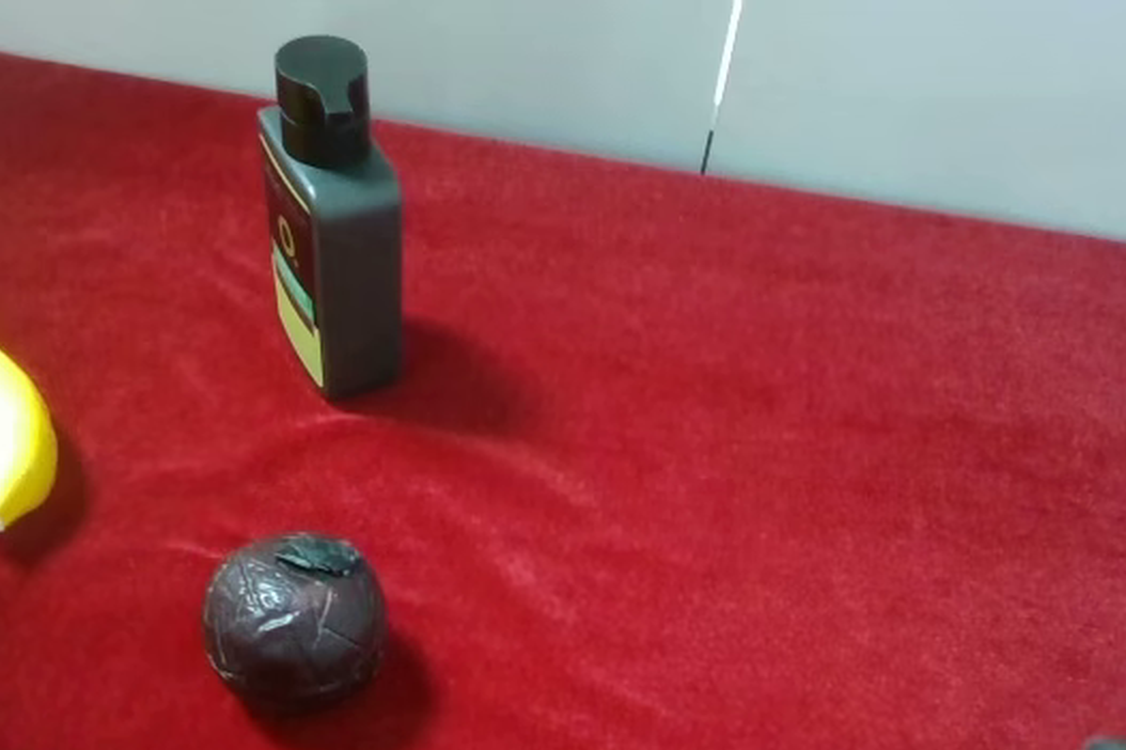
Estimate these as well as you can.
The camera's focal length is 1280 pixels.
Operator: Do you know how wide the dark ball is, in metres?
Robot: 0.057
